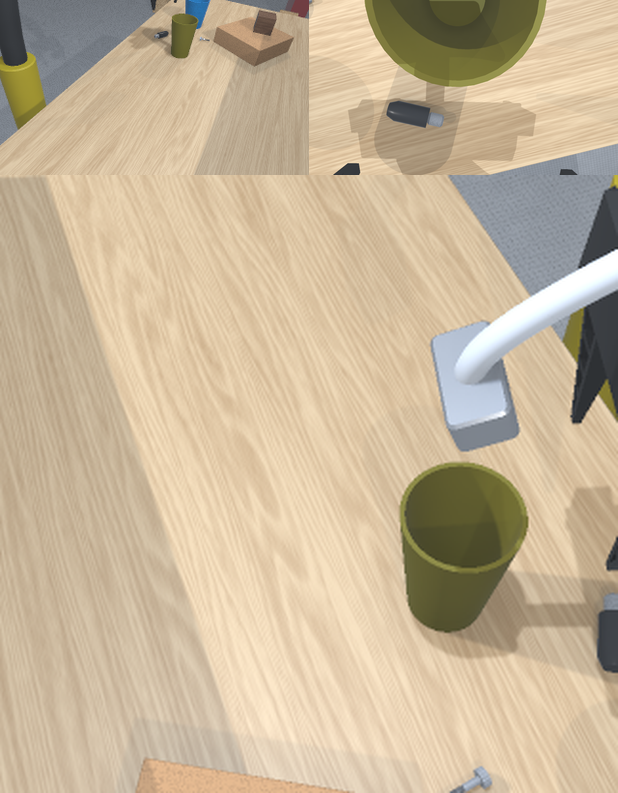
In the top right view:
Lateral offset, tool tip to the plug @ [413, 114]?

1.7 inches left

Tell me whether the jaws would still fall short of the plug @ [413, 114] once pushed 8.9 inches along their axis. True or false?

False

